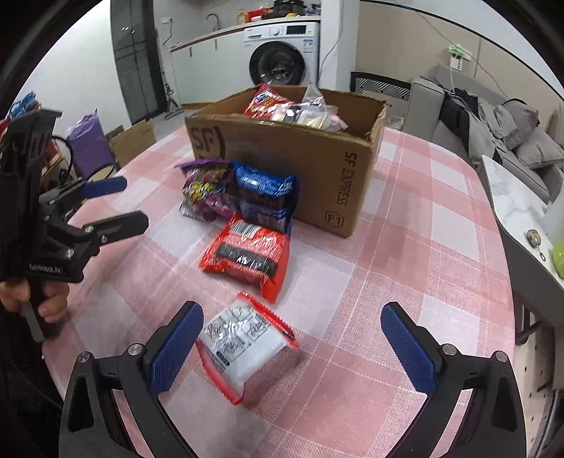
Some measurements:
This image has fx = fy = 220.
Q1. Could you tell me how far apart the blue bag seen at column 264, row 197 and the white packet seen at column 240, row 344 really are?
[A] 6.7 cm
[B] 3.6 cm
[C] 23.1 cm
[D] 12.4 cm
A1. D

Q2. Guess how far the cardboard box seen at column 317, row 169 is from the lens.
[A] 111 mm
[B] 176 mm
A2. B

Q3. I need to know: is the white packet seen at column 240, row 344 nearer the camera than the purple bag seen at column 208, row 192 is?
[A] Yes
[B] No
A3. A

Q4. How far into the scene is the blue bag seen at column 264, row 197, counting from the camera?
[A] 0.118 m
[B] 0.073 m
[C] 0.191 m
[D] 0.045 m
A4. C

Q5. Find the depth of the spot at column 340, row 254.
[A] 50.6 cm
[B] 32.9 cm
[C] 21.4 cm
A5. C

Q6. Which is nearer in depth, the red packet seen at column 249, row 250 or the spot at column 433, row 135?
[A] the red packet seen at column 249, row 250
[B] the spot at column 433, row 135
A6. A

